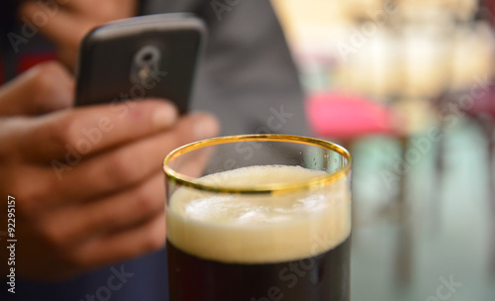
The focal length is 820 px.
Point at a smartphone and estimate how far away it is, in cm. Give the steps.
Location: (141, 59)
Edge pixels: (76, 77), (204, 43)
Size in the image = sqrt((204 - 76)**2 + (77 - 43)**2) = 132 px
Real size ~ 7.1 cm
Depth = focal length * real size / size in the image = 820 * 7.1 / 132 = 44.1 cm
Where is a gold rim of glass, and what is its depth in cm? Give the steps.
Location: (260, 187)
Edge pixels: (163, 165), (351, 163)
Size in the image = sqrt((351 - 163)**2 + (165 - 163)**2) = 188 px
Real size ~ 7.0 cm
Depth = focal length * real size / size in the image = 820 * 7.0 / 188 = 30.5 cm
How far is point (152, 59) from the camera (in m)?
0.446
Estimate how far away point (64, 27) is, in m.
0.490
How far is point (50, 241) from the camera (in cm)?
45.0
